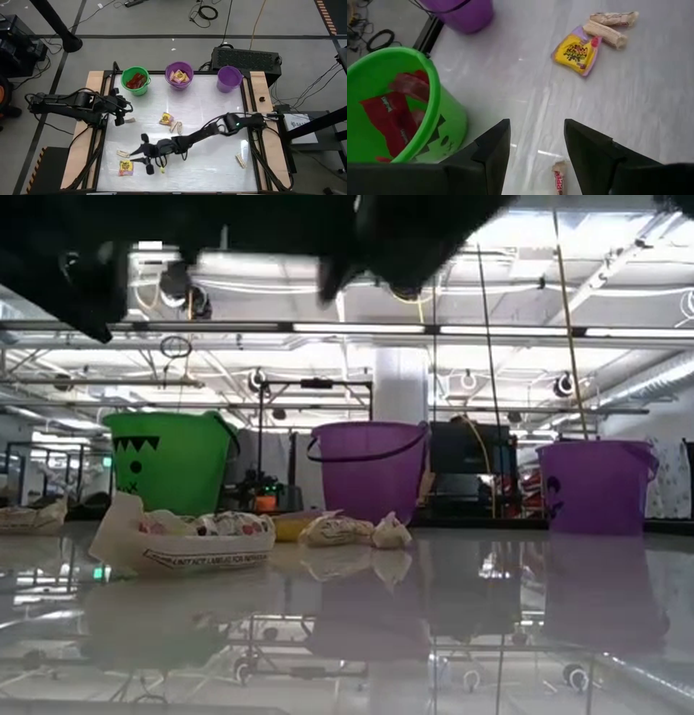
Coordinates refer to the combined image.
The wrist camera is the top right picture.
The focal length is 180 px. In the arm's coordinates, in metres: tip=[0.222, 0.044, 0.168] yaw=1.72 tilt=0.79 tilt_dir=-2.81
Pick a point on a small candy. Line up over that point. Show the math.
Small candy: at (558, 179)
Going straight down, the gripper lands at: (550, 158)
Error right in the image: about 0.010 m
Error up in the image: about -0.028 m
Image right, in the arm's axes = (cos(yaw), sin(yaw)) = (cos(1.72), sin(1.72)) = (-0.149, 0.989)
Image up, in the arm's axes = (-sin(yaw), cos(yaw)) = (-0.989, -0.149)
Move = error right * image right + error up * image up = 0.010 * (-0.149, 0.989) + (-0.028) * (-0.989, -0.149) = (0.026, 0.014) m
New position = tip + move = (0.222, 0.044) + (0.026, 0.014) = (0.248, 0.058) m
Length of the move = sqrt(0.026^2 + 0.014^2) = 0.030 m
Lined up already (within 0.02 m)? 0.030 >= 0.02, so no
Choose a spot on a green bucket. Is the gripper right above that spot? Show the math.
Green bucket: at (450, 116)
Going straight down, the gripper lands at: (550, 158)
Error right in the image: about -0.128 m
Error up in the image: about 0.050 m
Image right, in the arm's axes = (cos(yaw), sin(yaw)) = (cos(1.72), sin(1.72)) = (-0.149, 0.989)
Image up, in the arm's axes = (-sin(yaw), cos(yaw)) = (-0.989, -0.149)
Move = error right * image right + error up * image up = -0.128 * (-0.149, 0.989) + 0.050 * (-0.989, -0.149) = (-0.030, -0.134) m
New position = tip + move = (0.222, 0.044) + (-0.030, -0.134) = (0.192, -0.090) m
Length of the move = sqrt((-0.030)^2 + (-0.134)^2) = 0.137 m
Lined up (within 0.02 m)? 0.137 >= 0.02, so no
